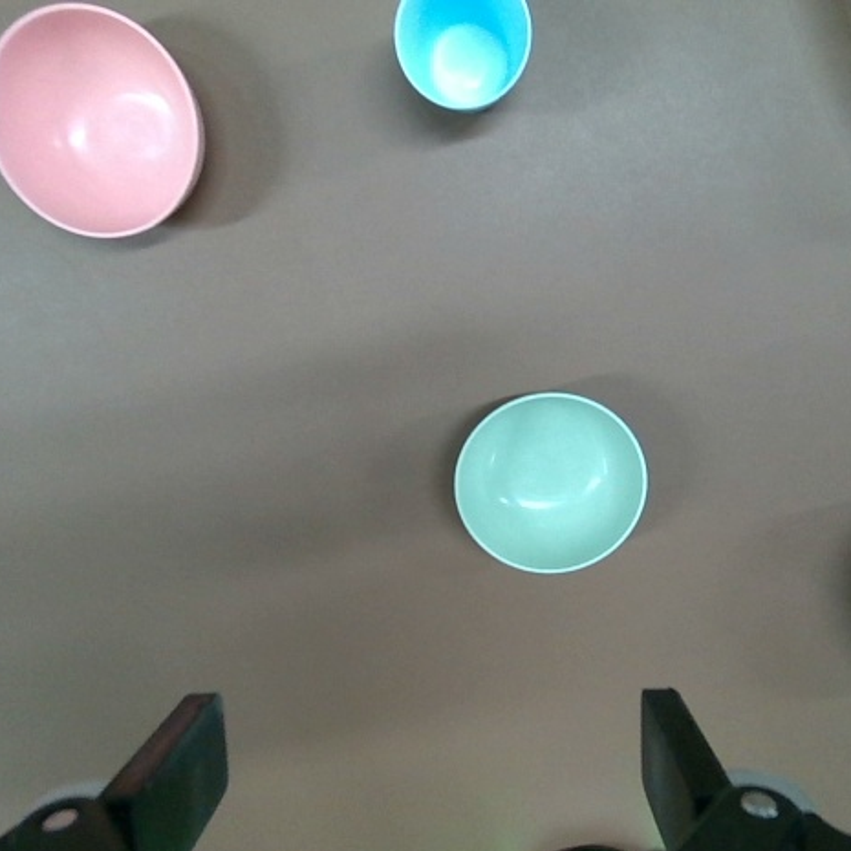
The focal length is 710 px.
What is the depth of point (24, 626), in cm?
59.8
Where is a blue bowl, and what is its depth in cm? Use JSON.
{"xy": [463, 50], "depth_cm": 46.1}
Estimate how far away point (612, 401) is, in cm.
53.1
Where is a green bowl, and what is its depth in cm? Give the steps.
Position in the image: (553, 476)
Endpoints: (454, 482), (646, 482)
Apparent span = 646 - 454 = 192 px
Actual span: about 14.1 cm
Distance = focal length * actual span / apparent span = 710 * 14.1 / 192 = 52.1 cm
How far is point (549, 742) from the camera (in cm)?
61.6
